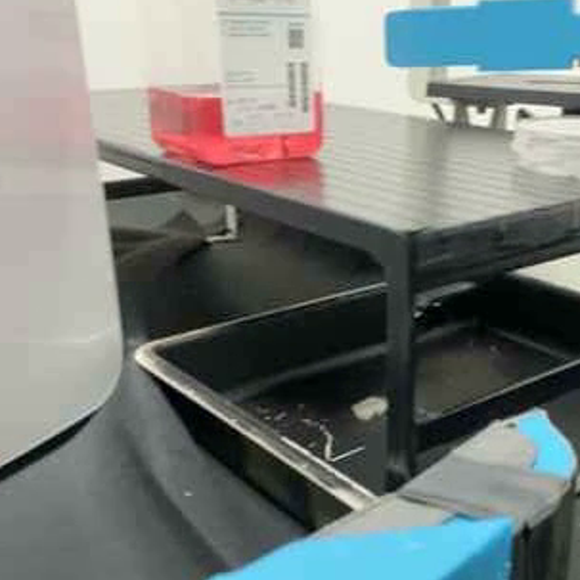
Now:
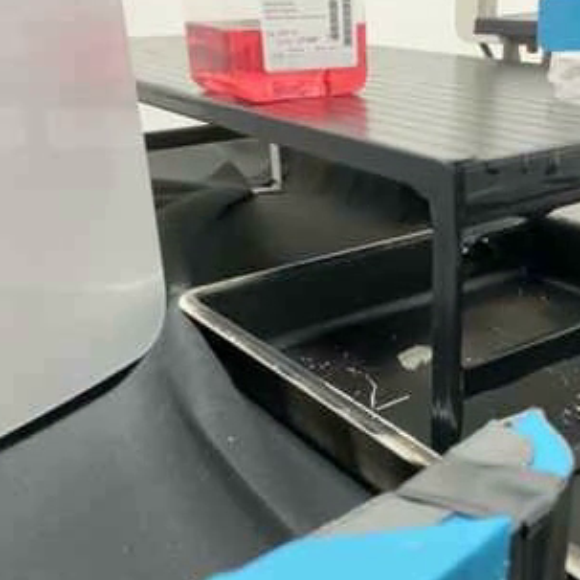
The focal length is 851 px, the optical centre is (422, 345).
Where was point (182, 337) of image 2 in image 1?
[138, 390]
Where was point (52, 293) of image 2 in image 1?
[9, 349]
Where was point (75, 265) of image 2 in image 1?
[32, 320]
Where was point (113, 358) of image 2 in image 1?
[71, 409]
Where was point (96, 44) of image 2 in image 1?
[59, 108]
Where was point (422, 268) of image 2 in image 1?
[376, 319]
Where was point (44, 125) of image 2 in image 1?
[6, 185]
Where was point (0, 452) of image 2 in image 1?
out of view
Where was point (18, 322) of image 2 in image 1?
out of view
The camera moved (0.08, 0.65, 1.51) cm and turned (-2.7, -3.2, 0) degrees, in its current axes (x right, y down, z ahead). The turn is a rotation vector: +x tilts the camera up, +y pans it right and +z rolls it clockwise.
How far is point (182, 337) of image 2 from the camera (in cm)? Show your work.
Match in image 1: (138, 390)
Lens distortion: small
Corrected for the turn = (138, 390) rotated by (2.7, 3.2, 0) degrees = (190, 349)
Parallax in y = 349 − 337 = 12 px
Pixels from centre = 349 − 345 = 4 px
Depth = (focal length × move down − pixels from centre × move ahead) / parallax = (851 × 0.65 − 4 × 1.51) / 12 = (553.15 − 6.04) / 12 = 547.11 / 12 = 45.6 cm
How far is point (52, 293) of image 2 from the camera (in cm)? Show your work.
Match in image 1: (9, 349)
Lens distortion: too large to triangulate
Estimated depth ≈ 42.4 cm
